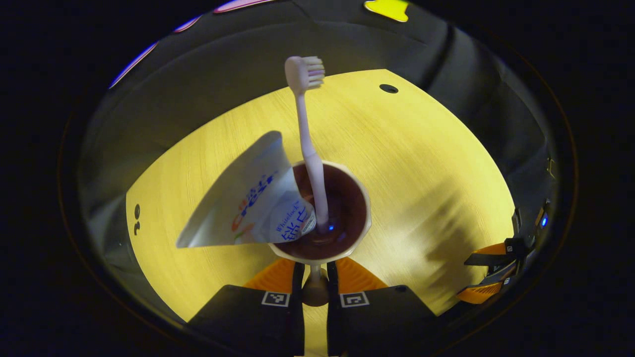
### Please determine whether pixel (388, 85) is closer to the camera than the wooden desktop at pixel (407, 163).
No

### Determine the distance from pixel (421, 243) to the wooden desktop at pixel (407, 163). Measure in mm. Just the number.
159

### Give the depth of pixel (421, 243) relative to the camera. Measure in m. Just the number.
0.194

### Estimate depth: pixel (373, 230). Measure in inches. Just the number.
8.3

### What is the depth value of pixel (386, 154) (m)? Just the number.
0.258

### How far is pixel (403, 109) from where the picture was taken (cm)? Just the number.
30.5

